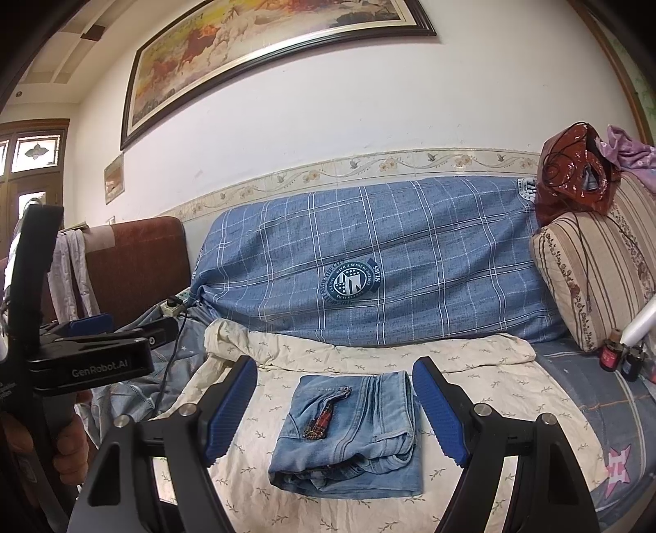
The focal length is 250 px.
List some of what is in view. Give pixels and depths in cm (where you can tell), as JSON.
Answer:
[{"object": "striped cushion", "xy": [582, 279]}, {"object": "pants", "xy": [348, 430], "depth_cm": 31.6}, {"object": "sofa", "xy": [369, 262], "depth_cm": 67.5}, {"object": "framed painting", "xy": [262, 45]}, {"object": "sheet", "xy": [492, 381], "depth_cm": 39.1}]

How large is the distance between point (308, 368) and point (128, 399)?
1.449 feet

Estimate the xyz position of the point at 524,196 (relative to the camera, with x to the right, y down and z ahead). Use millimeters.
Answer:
(587, -284, 565)

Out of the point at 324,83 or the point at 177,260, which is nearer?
the point at 324,83

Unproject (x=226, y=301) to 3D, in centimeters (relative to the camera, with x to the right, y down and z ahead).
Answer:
(-31.5, 3.5, 70.1)

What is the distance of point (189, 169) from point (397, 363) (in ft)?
4.252

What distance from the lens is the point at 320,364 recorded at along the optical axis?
0.603 m

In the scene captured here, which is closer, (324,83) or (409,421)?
(409,421)

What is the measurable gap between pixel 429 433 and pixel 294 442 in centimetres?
20.9

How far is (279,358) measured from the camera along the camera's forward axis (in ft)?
2.140

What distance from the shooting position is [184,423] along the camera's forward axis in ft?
0.231

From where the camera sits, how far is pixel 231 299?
70.4 centimetres

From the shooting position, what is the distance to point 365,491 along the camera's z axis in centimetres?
25.4

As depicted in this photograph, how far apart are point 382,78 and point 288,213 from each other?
2.423 feet

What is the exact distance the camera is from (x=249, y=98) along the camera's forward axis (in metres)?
0.890

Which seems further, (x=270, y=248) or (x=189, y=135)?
(x=189, y=135)

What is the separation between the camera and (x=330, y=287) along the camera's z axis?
669mm

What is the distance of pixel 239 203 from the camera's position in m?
1.042
